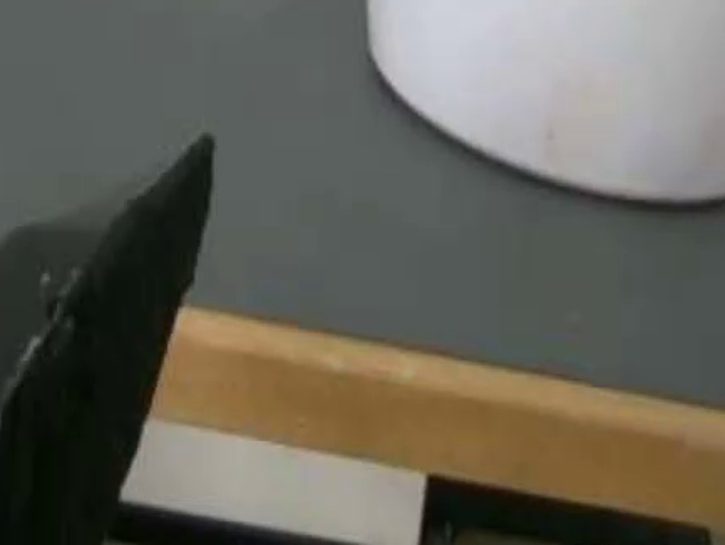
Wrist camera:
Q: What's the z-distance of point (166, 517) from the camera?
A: about 122.0 centimetres
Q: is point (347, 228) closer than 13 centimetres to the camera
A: no
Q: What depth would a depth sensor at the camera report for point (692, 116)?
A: about 27.7 centimetres
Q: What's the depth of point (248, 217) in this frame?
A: about 25.9 centimetres
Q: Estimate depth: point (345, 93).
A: about 33.6 centimetres
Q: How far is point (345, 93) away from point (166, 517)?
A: about 97.5 centimetres
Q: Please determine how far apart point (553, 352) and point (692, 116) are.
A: about 10.0 centimetres
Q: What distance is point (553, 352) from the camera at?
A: about 22.7 centimetres
